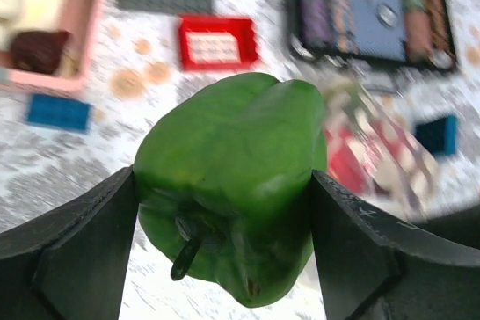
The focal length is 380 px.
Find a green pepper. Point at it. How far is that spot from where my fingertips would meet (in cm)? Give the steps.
Where the fingertips would meet: pixel (223, 177), depth ≈ 14.9 cm
Green pepper: pixel (230, 154), depth ≈ 12.1 cm
Forward = object depth - fingertip depth = 12.1 - 14.9 = -2.8 cm
Right of the fingertips ≈ 0.3 cm
Down from the fingertips ≈ -1.1 cm
Straight-line distance = sqrt(forward^2 + right^2 + down^2) = sqrt((-2.8)^2 + 0.3^2 + (-1.1)^2) = 3.0 cm
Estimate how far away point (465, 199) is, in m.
0.589
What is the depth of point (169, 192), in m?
0.125
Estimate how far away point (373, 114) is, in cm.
43.6
